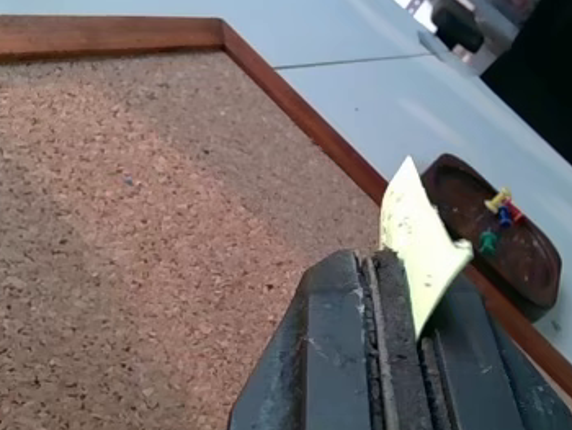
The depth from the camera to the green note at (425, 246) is 8 cm.
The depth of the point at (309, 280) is 8 cm.
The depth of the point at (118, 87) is 22 cm.
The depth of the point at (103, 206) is 17 cm.
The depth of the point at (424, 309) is 7 cm.
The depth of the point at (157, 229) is 18 cm.
